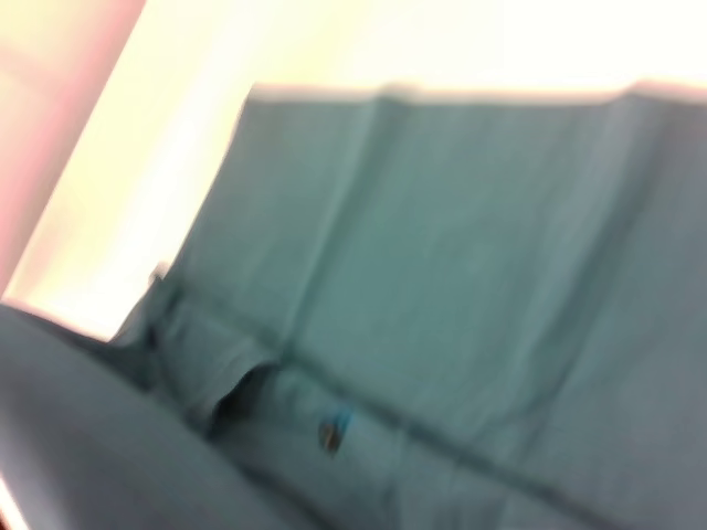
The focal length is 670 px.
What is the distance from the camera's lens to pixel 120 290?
24.31 inches

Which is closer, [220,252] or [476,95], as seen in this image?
[476,95]

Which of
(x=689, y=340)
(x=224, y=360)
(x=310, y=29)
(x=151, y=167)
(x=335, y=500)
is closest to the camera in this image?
(x=689, y=340)

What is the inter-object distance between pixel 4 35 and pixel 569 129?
0.726 metres

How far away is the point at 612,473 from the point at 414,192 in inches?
7.86

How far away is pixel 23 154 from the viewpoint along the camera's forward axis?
0.848 meters

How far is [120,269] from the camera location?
0.633 m

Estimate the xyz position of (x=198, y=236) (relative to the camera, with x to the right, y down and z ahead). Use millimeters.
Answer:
(-133, -26, 550)

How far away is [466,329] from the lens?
34.9 centimetres

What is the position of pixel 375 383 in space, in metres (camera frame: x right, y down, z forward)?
(0.009, 0.065, 0.375)

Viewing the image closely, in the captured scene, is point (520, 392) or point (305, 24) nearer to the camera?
point (520, 392)

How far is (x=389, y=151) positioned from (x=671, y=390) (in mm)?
233

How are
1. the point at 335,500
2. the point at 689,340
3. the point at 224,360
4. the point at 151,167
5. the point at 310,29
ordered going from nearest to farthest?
the point at 689,340
the point at 335,500
the point at 224,360
the point at 310,29
the point at 151,167

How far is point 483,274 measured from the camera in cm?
35.3

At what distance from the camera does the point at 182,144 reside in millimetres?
646

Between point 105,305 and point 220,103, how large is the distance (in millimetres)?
216

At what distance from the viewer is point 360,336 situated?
0.396 metres

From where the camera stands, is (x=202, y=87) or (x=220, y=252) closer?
(x=220, y=252)

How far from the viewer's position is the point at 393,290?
1.288 feet

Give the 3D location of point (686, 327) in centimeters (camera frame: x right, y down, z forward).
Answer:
(13.5, 2.5, 27.9)

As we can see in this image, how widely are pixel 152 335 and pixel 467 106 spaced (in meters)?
0.305

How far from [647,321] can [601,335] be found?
20mm

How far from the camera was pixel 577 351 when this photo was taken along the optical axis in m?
0.306
